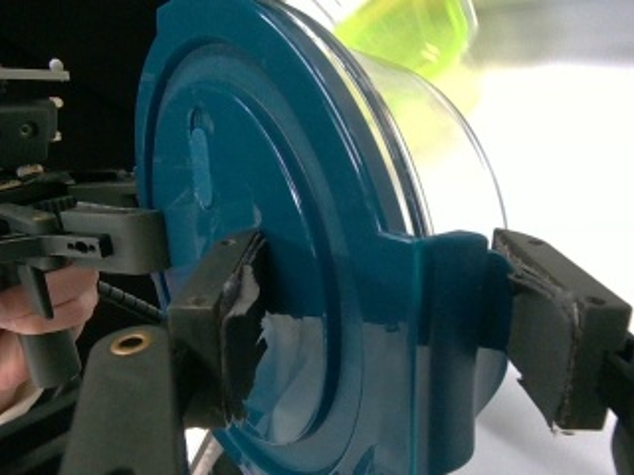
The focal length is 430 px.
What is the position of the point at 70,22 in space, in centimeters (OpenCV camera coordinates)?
(-57.8, -50.6, 103.7)

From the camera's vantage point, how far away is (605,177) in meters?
0.189

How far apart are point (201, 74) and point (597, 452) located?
0.614 feet

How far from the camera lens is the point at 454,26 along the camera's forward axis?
0.737 ft

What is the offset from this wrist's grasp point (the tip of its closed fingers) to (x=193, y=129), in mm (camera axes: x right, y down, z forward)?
(-51, -38, 17)

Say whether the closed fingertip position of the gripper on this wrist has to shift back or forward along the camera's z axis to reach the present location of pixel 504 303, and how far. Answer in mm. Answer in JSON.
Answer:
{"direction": "back", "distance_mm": 32}

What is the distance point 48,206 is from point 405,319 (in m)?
0.203

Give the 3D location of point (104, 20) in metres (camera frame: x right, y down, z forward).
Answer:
(-0.514, -0.526, 1.065)

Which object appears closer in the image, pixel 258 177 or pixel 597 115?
pixel 258 177

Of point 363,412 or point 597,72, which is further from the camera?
point 597,72

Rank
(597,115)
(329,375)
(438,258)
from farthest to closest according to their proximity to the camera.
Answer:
(597,115) → (329,375) → (438,258)

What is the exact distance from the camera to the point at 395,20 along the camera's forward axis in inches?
11.34

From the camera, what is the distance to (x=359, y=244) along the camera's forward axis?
74mm

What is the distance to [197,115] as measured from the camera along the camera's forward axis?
12.4cm

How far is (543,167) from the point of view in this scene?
212 millimetres

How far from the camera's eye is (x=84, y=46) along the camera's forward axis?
3.511 ft

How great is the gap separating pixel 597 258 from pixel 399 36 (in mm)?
195

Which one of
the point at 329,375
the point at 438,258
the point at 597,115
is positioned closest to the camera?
the point at 438,258

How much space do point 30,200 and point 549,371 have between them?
234mm

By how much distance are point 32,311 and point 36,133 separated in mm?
89

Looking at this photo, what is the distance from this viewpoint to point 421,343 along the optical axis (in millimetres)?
68

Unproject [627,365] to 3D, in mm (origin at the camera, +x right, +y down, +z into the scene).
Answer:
(46, 19, 61)

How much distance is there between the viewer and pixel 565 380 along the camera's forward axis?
6.5 centimetres

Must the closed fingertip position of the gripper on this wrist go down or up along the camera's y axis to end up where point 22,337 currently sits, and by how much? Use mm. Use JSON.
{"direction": "down", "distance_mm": 47}

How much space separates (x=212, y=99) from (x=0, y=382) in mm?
237

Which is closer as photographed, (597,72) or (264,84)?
(264,84)

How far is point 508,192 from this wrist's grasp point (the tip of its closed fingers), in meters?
0.142
